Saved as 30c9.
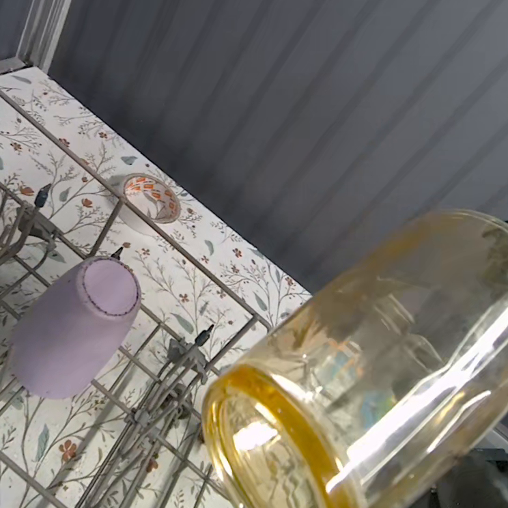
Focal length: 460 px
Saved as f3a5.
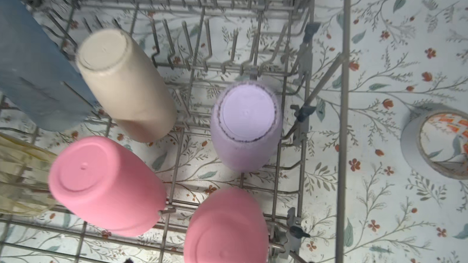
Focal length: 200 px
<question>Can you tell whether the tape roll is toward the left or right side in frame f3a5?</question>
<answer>Right.</answer>
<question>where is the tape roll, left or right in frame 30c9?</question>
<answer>Left.</answer>
